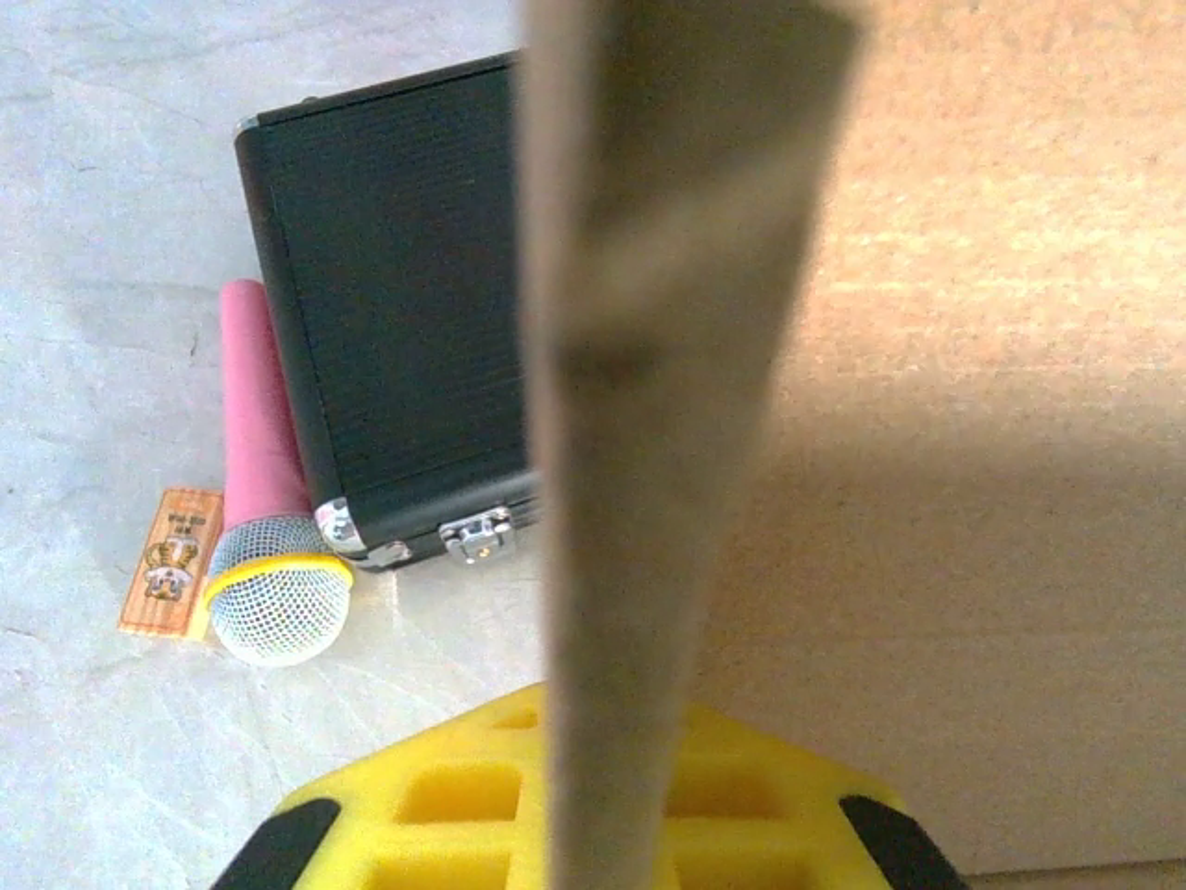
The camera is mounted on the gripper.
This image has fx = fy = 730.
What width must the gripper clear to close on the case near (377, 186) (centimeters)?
9.2

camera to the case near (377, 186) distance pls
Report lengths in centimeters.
29.8

